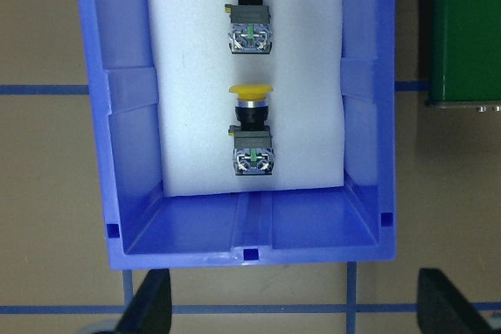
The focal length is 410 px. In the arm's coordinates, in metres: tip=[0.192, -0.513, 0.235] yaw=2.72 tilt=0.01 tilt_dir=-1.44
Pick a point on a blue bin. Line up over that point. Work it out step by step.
Blue bin: pixel (335, 225)
Spot straight below the gripper: (282, 167)
Gap right in the image ≈ 0.038 m
Gap up in the image ≈ -0.032 m
Image right, in the arm's axes = (cos(yaw), sin(yaw)) = (cos(2.72), sin(2.72)) = (-0.912, 0.409)
Image up, in the arm's axes = (-sin(yaw), cos(yaw)) = (-0.409, -0.912)
Move = gap right × image right + gap up × image up = 0.038 × (-0.912, 0.409) + (-0.032) × (-0.409, -0.912) = (-0.022, 0.045) m
New position = tip + move = (0.192, -0.513) + (-0.022, 0.045) = (0.170, -0.468) m
Length of the move = √((-0.022)² + 0.045²) = 0.050 m
Lined up before the move (within 0.02 m)? 0.050 ≥ 0.02, so no
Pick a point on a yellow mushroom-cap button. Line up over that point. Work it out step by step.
Yellow mushroom-cap button: pixel (247, 92)
Spot straight below the gripper: (282, 167)
Gap right in the image ≈ -0.030 m
Gap up in the image ≈ 0.071 m
Image right, in the arm's axes = (cos(yaw), sin(yaw)) = (cos(2.72), sin(2.72)) = (-0.912, 0.409)
Image up, in the arm's axes = (-sin(yaw), cos(yaw)) = (-0.409, -0.912)
Move = gap right × image right + gap up × image up = -0.030 × (-0.912, 0.409) + 0.071 × (-0.409, -0.912) = (-0.002, -0.077) m
New position = tip + move = (0.192, -0.513) + (-0.002, -0.077) = (0.190, -0.590) m
Length of the move = √((-0.002)² + (-0.077)²) = 0.077 m
Lined up before the move (within 0.02 m)? 0.077 ≥ 0.02, so no
